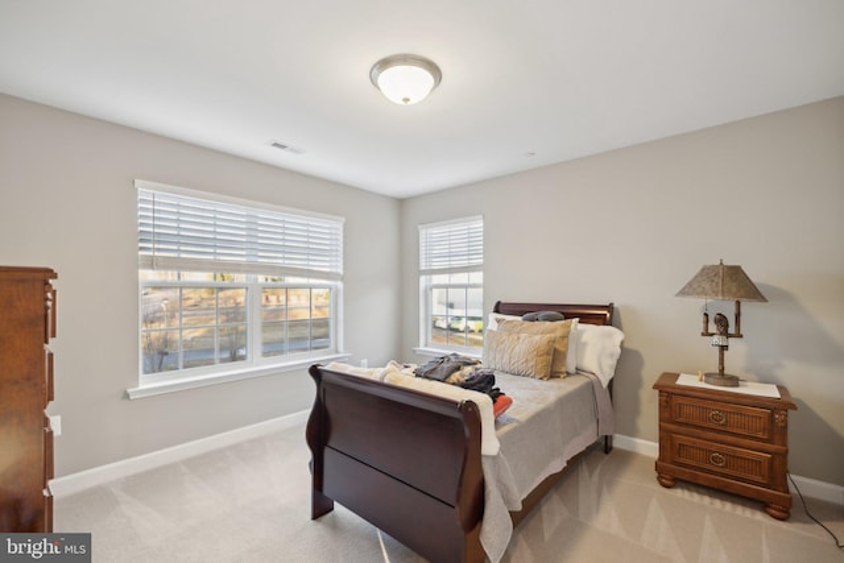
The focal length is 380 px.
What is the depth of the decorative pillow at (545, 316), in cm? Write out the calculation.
Endpoints: (521, 316), (564, 316)
Physical size ~ 36.0 cm
Apparent size = 564 - 521 = 43 px
Depth = focal length * physical size / apparent size = 380 * 36.0 / 43 = 318.1 cm
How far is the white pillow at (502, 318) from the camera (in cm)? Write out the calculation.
Endpoints: (488, 315), (521, 320)
Physical size ~ 31.2 cm
Apparent size = sqrt((521 - 488)**2 + (320 - 315)**2) = 33 px
Depth = focal length * physical size / apparent size = 380 * 31.2 / 33 = 359.3 cm
